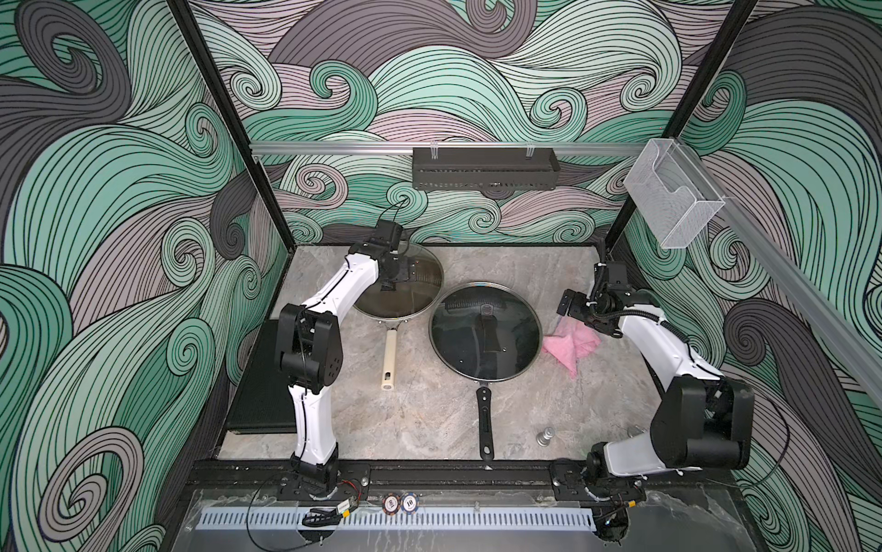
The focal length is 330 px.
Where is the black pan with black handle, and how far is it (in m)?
(484, 334), 1.062 m
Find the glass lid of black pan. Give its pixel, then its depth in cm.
(485, 332), 106.2 cm
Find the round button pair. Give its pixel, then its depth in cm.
(409, 500), 72.5 cm
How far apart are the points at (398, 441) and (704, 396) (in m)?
0.631
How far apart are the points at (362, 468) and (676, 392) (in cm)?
65.0
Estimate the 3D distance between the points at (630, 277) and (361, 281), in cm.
96.5
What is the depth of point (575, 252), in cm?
122.7
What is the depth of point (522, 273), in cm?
115.5
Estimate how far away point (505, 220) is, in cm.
120.6
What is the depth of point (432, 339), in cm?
89.0
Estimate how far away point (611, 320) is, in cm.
63.6
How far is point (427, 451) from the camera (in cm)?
79.7
